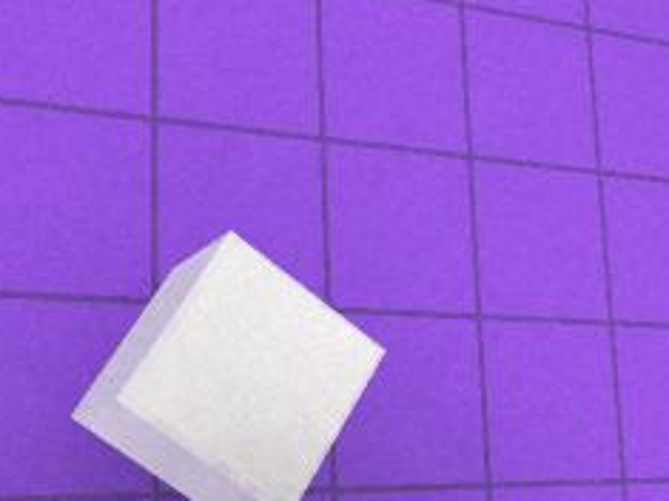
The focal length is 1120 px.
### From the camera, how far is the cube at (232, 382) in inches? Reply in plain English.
Somewhere near 7.3 inches.

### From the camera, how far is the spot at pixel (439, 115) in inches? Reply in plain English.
Somewhere near 10.2 inches.

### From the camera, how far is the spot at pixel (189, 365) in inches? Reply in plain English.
Somewhere near 7.2 inches.

